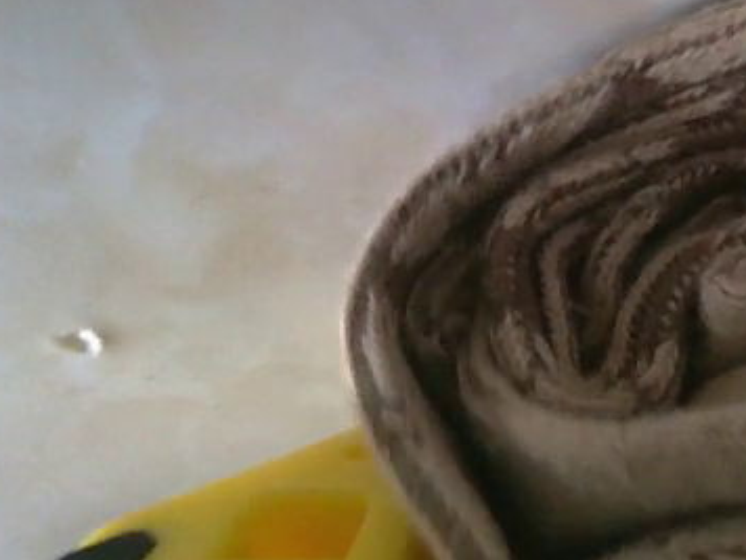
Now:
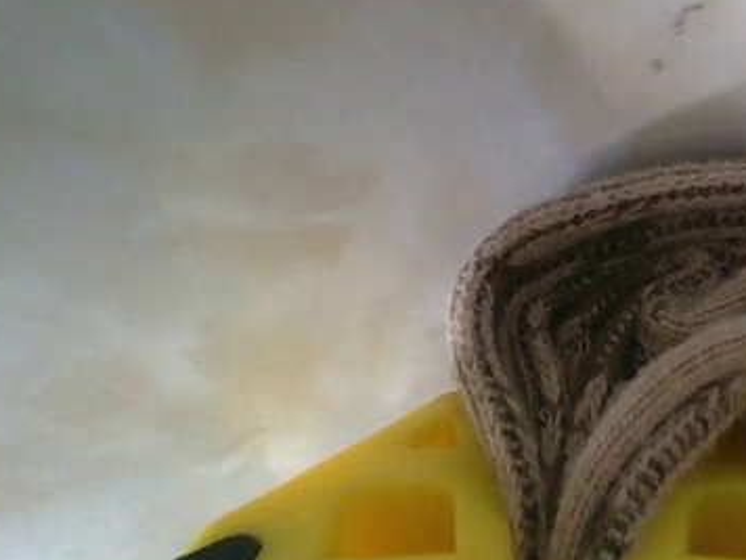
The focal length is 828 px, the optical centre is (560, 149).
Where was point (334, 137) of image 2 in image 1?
out of view
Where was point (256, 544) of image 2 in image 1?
on the gripper
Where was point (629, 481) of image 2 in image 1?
on the gripper
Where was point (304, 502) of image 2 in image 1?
on the gripper
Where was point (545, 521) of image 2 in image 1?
on the gripper
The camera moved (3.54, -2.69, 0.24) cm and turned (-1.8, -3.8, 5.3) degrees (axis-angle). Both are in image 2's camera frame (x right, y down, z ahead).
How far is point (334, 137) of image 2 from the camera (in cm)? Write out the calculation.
Match in image 1: out of view, so can't triangulate
Depth: about 7.4 cm
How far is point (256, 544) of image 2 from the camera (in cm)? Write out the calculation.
Match in image 1: it moves with the camera, so can't triangulate
Depth: about 6.3 cm
